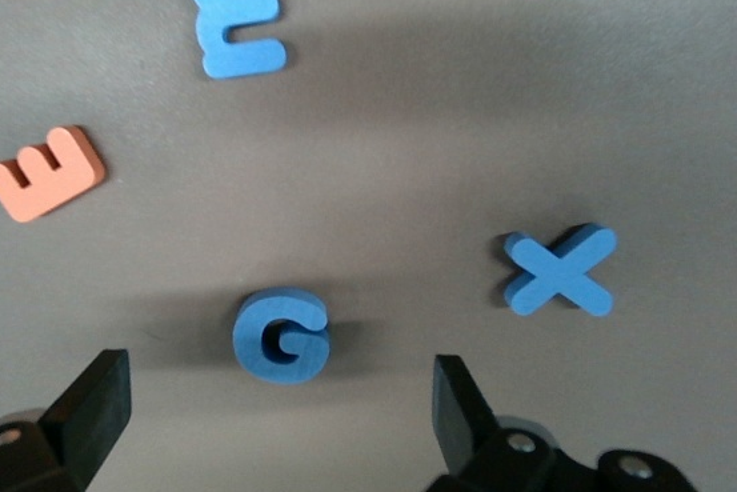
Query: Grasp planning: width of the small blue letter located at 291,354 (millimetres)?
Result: 30 mm
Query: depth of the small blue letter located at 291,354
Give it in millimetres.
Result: 176 mm
